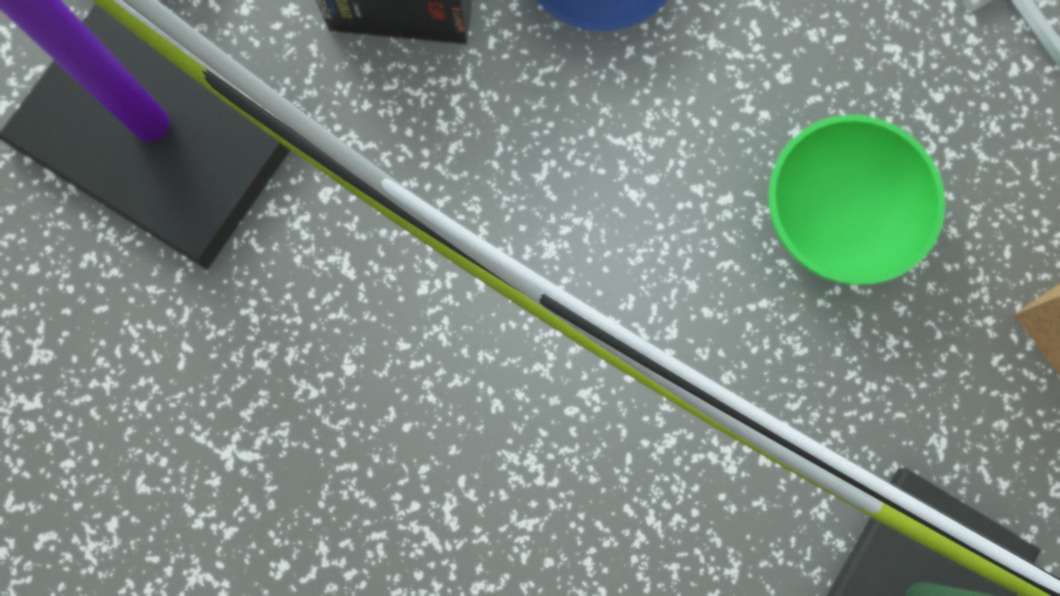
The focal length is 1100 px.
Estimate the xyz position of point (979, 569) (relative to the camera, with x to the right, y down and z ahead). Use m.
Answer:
(0.135, 0.082, 0.329)

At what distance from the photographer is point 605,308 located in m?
0.54

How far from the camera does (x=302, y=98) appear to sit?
0.56 metres

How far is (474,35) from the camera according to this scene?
1.848 ft

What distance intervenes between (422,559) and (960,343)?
0.28m

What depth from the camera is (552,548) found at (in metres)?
0.51

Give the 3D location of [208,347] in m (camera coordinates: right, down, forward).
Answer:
(-0.157, 0.024, 0.534)

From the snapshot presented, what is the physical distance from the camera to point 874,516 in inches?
13.65

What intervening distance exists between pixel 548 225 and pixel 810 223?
12.9 cm

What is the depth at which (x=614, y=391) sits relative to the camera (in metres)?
0.53

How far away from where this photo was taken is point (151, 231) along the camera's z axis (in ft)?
1.74

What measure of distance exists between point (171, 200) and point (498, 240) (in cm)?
16.0

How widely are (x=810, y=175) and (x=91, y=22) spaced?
0.37 m

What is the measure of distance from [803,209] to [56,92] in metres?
0.37

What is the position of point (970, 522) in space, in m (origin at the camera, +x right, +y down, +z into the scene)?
(0.201, 0.103, 0.501)

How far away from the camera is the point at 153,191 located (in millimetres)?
533

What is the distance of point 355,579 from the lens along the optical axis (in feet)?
1.68

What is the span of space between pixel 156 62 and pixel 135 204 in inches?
2.88
